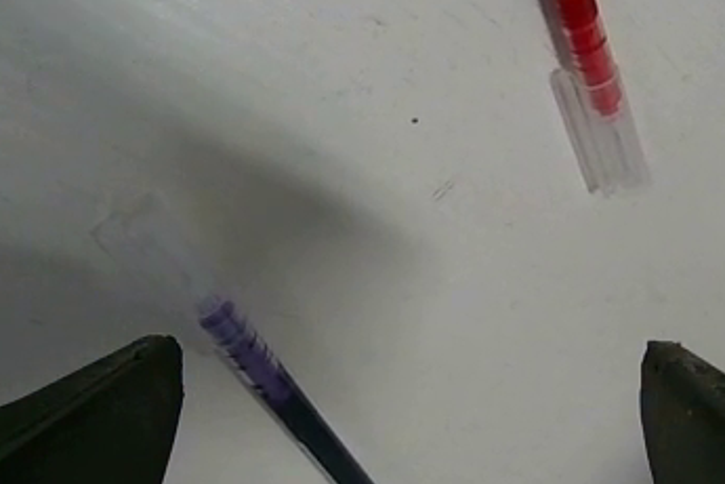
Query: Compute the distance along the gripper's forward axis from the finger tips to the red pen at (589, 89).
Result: 8.6 centimeters.
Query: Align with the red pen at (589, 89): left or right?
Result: Right.
